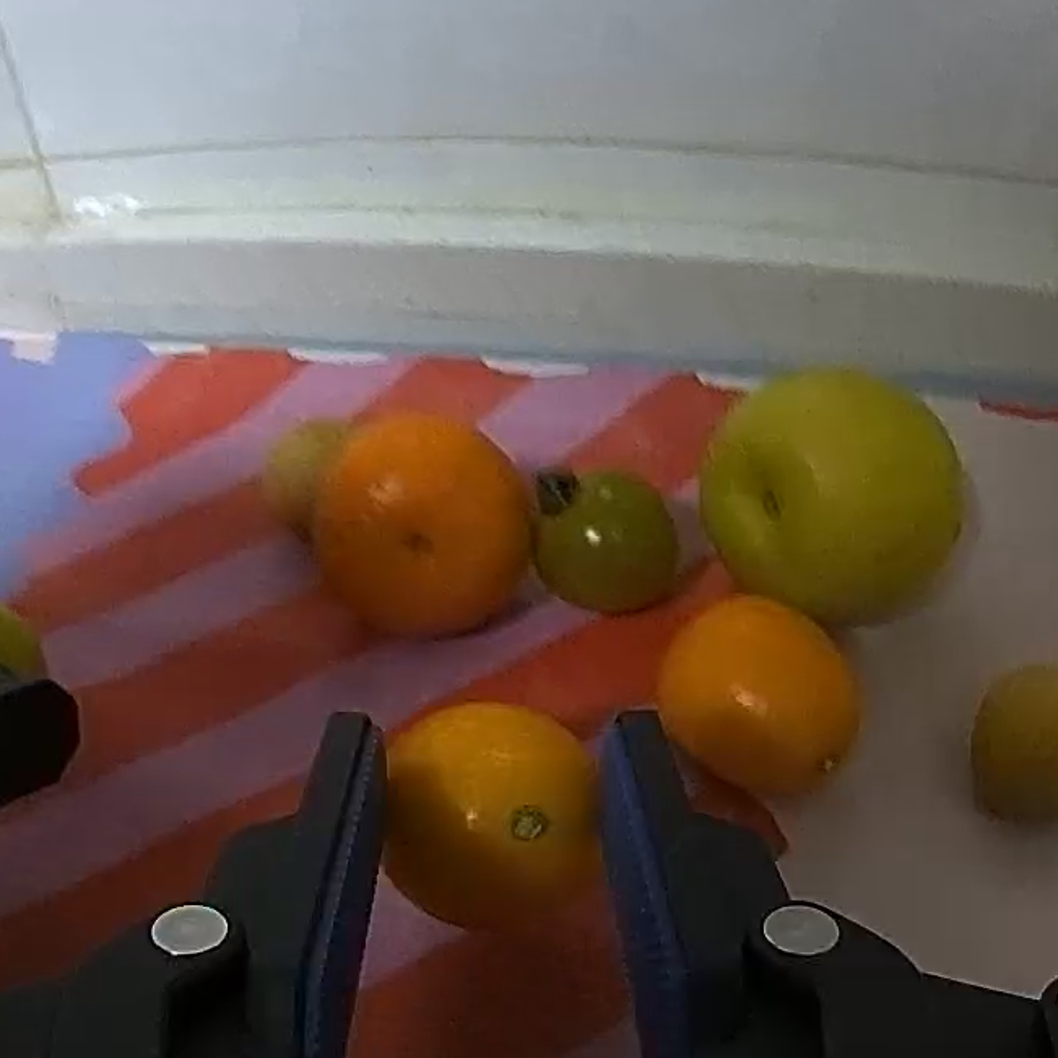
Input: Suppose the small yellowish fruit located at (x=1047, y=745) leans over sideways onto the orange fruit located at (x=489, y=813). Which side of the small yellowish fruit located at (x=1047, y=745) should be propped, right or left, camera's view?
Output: left
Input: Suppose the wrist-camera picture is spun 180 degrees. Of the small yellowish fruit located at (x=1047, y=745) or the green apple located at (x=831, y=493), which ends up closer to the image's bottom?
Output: the green apple
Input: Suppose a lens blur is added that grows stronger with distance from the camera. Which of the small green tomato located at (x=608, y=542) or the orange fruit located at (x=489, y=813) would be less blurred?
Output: the orange fruit
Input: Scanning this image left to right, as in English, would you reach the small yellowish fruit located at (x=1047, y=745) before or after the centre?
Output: after
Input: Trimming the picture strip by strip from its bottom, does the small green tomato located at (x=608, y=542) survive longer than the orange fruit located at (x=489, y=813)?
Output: yes
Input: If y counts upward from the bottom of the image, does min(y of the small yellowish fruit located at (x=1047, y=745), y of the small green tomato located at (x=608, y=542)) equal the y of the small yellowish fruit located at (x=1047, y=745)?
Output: yes
